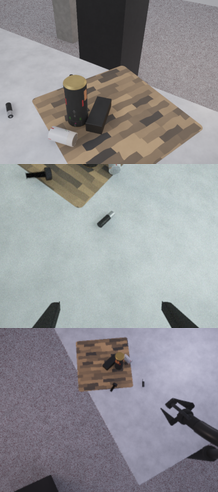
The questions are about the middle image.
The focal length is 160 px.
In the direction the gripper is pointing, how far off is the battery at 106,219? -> 27.0 centimetres
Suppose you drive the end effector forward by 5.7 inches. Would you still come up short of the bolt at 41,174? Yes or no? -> yes
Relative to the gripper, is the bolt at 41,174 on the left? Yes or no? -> yes
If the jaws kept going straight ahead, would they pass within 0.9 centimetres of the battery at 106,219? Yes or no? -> no
